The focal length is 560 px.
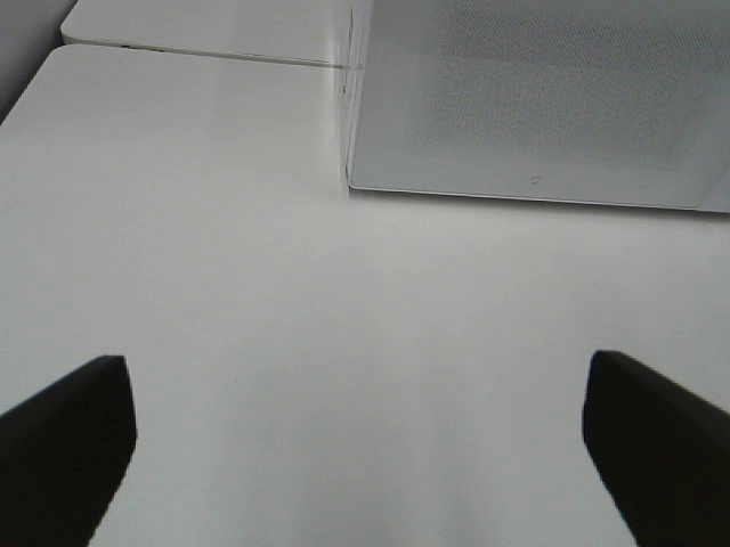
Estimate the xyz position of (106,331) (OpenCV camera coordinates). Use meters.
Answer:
(-0.183, 0.059, 0.404)

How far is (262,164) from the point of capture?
548 millimetres

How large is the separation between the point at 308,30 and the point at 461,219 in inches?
15.06

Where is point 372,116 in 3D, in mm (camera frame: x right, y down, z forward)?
(8, -107, 455)

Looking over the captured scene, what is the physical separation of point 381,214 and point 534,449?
0.775 ft

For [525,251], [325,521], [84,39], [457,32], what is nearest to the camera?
[325,521]

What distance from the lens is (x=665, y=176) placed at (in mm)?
512

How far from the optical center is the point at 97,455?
0.10 m

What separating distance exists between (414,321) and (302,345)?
8.8 cm

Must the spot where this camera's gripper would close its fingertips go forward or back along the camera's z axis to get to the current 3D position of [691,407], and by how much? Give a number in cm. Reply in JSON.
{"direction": "back", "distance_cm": 2.7}

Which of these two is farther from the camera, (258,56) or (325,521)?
(258,56)

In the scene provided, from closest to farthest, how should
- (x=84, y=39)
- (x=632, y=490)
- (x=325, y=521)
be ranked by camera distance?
(x=632, y=490) → (x=325, y=521) → (x=84, y=39)

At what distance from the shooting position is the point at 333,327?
42.4cm

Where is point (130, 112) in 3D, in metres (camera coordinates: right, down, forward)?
(-0.241, -0.141, 0.587)

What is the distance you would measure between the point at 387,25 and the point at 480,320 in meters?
0.23

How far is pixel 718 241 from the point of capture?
0.53 m

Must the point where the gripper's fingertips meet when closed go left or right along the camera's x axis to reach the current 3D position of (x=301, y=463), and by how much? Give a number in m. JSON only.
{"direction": "left", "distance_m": 0.038}

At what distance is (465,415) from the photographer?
0.38 meters

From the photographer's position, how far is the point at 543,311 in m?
0.45

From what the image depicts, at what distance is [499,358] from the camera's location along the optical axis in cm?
41.7

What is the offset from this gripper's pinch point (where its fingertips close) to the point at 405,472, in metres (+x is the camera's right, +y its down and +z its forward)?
(0.027, 0.108, 0.233)

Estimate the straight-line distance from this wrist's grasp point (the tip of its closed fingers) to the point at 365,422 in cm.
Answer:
26.7

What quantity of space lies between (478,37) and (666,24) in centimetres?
13.5

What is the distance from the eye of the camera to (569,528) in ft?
1.11

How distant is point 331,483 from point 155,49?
0.56m

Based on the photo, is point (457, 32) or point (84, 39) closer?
point (457, 32)
